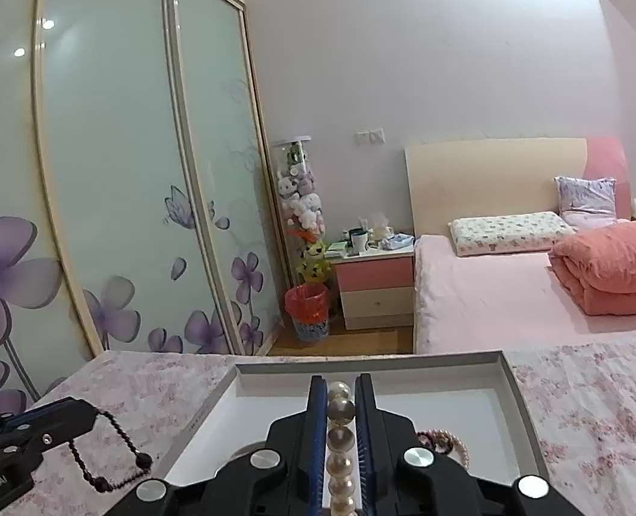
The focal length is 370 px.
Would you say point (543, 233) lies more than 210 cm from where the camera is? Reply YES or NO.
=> NO
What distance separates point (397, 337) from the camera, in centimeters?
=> 199.8
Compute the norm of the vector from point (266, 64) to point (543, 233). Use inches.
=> 77.8
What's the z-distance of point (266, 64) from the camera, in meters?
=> 2.234
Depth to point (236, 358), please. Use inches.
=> 21.2
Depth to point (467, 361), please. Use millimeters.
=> 377
